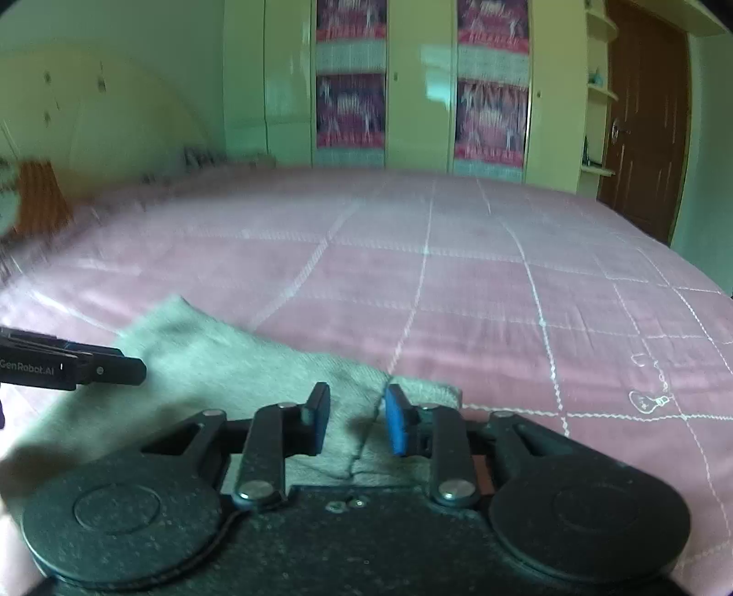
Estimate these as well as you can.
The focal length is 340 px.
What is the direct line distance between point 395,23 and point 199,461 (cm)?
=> Around 199.2 cm.
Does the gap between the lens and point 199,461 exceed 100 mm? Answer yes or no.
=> No.
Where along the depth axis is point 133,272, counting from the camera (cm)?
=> Around 46.9 cm.
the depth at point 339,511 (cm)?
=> Around 5.3 cm.
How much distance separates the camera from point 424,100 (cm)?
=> Around 151.3 cm.
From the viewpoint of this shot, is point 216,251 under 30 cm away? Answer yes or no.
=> No.
